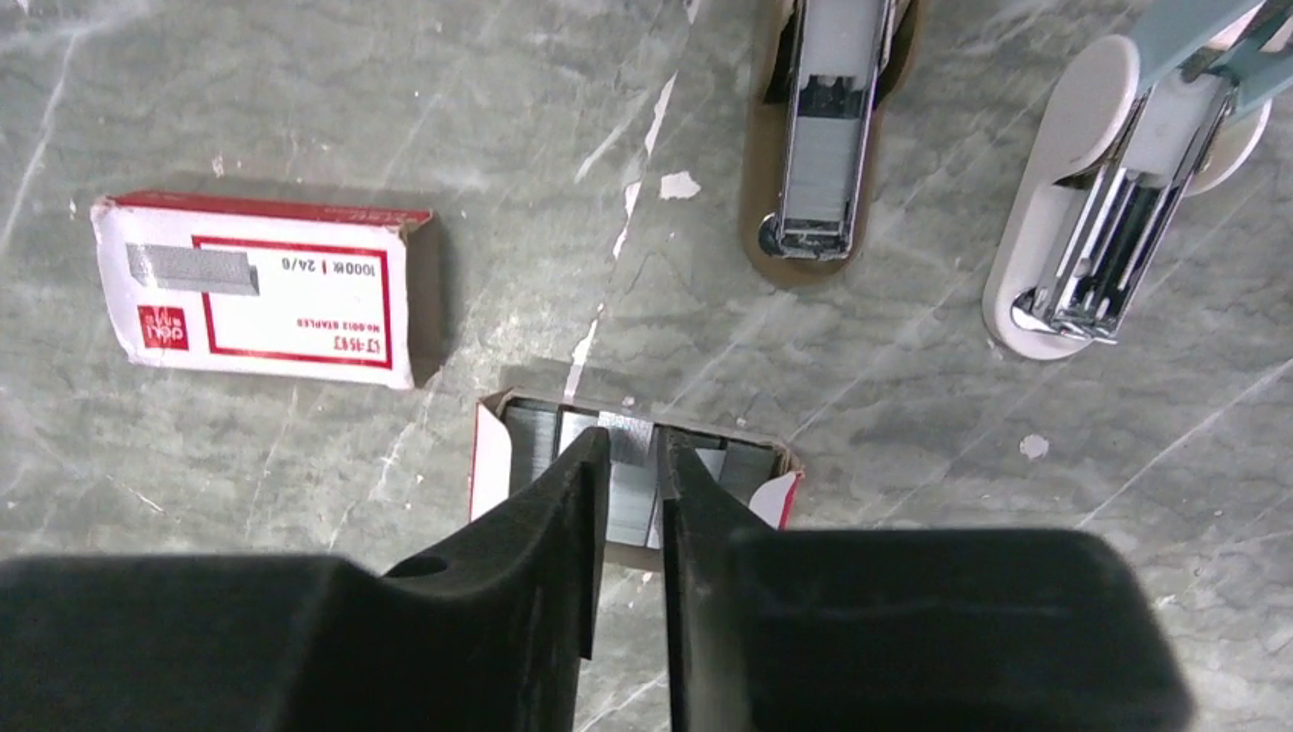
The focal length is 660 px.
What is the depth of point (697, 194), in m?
0.150
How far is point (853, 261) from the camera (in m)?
0.154
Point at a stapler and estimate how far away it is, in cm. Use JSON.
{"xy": [1156, 115], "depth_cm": 12.3}
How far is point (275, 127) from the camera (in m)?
0.147
